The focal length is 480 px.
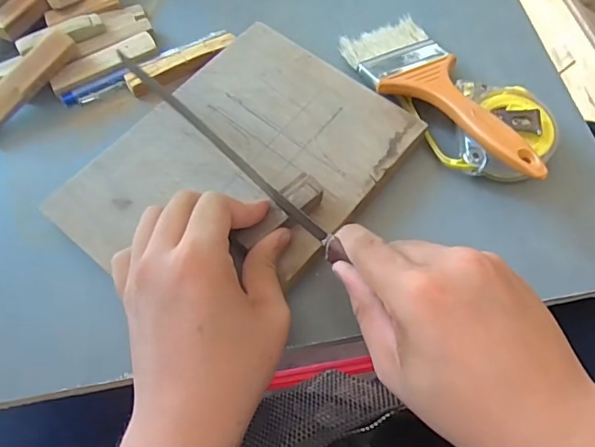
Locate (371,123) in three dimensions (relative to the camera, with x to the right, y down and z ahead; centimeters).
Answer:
(5.2, -7.1, 34.0)

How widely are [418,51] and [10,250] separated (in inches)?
13.47

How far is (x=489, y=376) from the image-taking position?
0.194 meters

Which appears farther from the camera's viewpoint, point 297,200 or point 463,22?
point 463,22

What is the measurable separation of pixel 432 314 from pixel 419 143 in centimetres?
18.5

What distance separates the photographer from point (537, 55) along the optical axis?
0.391 m

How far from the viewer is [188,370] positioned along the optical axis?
21.7 cm

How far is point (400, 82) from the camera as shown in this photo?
345 mm

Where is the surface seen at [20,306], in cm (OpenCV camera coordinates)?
(-20.6, 6.2, 35.8)

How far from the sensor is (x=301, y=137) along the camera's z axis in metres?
0.337

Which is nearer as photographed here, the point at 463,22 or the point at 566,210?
the point at 566,210

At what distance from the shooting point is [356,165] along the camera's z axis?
326mm

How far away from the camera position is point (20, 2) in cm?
37.9

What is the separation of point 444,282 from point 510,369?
0.142 ft

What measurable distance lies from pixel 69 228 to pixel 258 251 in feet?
0.409

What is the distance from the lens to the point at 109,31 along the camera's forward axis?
388 millimetres

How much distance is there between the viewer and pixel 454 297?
0.653 ft

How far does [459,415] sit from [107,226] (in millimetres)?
231

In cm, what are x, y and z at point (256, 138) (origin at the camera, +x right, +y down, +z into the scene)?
(-2.9, -5.9, 33.4)

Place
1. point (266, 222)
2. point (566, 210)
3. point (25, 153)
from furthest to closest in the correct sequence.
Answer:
point (25, 153) → point (566, 210) → point (266, 222)

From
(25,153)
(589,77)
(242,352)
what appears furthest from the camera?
(589,77)

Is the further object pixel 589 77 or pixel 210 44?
pixel 589 77
